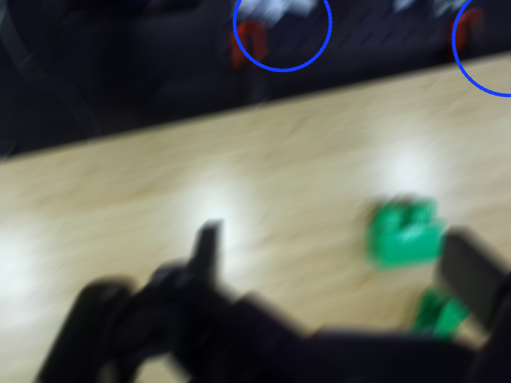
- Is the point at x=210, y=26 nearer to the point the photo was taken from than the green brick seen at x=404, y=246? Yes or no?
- no
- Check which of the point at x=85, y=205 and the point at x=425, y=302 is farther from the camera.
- My answer is the point at x=425, y=302.
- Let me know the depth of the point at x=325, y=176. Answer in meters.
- It's about 0.413 m away.
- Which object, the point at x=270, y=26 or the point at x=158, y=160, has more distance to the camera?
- The more distant is the point at x=270, y=26.
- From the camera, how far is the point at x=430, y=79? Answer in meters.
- Roughly 0.411 m from the viewpoint.
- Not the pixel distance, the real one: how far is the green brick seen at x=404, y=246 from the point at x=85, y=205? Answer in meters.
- About 0.314 m.
